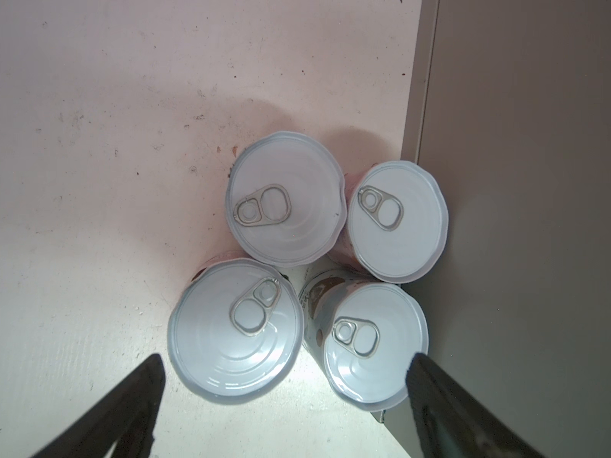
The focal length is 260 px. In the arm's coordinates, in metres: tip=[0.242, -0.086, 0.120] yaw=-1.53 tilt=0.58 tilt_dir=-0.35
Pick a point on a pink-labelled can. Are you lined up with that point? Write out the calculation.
Pink-labelled can: at (390, 242)
Going straight down, the gripper lands at: (259, 327)
Gap right in the image ≈ 0.085 m
Gap up in the image ≈ 0.045 m
Image right, in the arm's axes = (cos(yaw), sin(yaw)) = (cos(-1.53), sin(-1.53)) = (0.041, -0.999)
Image up, in the arm's axes = (-sin(yaw), cos(yaw)) = (0.999, 0.041)
Move = gap right * image right + gap up * image up = 0.085 * (0.041, -0.999) + 0.045 * (0.999, 0.041) = (0.048, -0.083) m
New position = tip + move = (0.242, -0.086) + (0.048, -0.083) = (0.290, -0.169) m
Distance to move = sqrt(0.048^2 + (-0.083)^2) = 0.096 m
Lined up (within 0.02 m)? 0.096 >= 0.02, so no
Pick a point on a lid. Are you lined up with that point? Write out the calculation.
Lid: at (286, 199)
Going straight down, the gripper lands at: (259, 327)
Gap right in the image ≈ 0.015 m
Gap up in the image ≈ 0.068 m
Image right, in the arm's axes = (cos(yaw), sin(yaw)) = (cos(-1.53), sin(-1.53)) = (0.041, -0.999)
Image up, in the arm's axes = (-sin(yaw), cos(yaw)) = (0.999, 0.041)
Move = gap right * image right + gap up * image up = 0.015 * (0.041, -0.999) + 0.068 * (0.999, 0.041) = (0.069, -0.012) m
New position = tip + move = (0.242, -0.086) + (0.069, -0.012) = (0.311, -0.098) m
Distance to move = sqrt(0.069^2 + (-0.012)^2) = 0.070 m
Lined up (within 0.02 m)? 0.070 >= 0.02, so no
